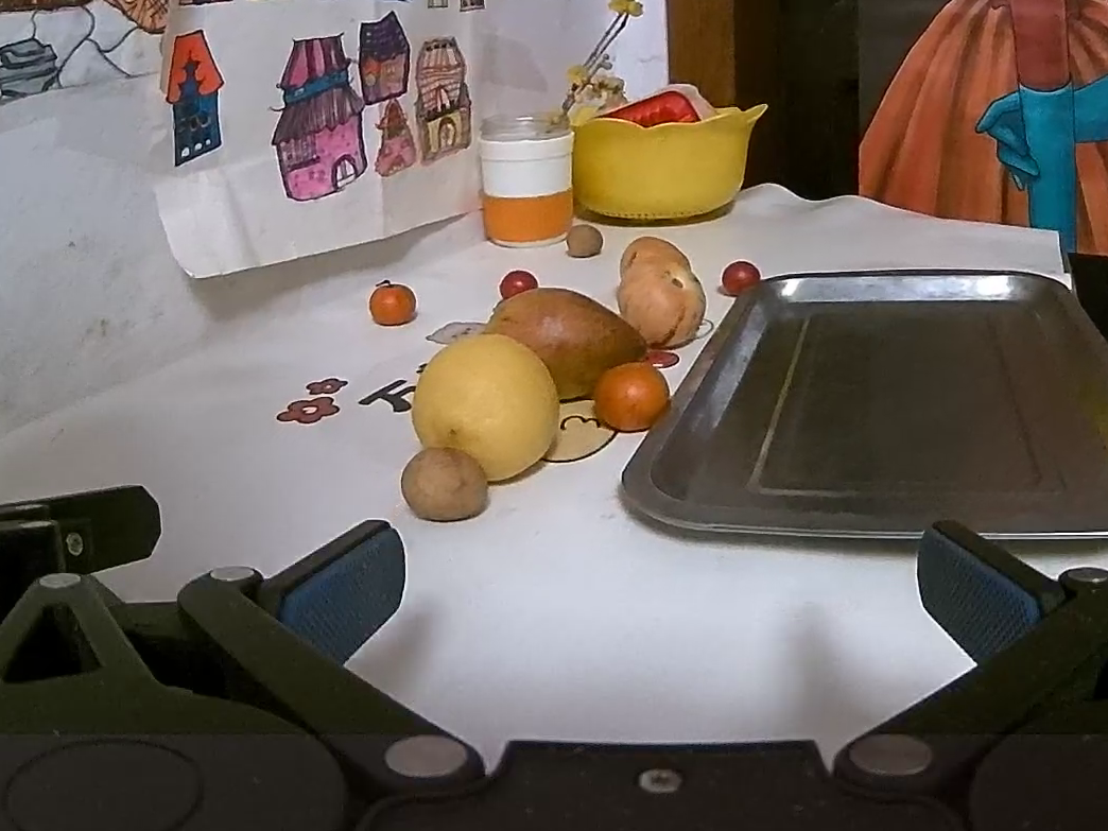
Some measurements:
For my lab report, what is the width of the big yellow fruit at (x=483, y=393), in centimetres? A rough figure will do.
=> approx. 6 centimetres
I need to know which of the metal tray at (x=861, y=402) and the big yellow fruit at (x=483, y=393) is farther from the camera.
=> the metal tray
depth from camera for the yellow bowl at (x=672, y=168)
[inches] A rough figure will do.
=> approx. 27 inches
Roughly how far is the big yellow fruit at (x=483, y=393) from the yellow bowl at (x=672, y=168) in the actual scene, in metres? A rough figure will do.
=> approx. 0.45 metres
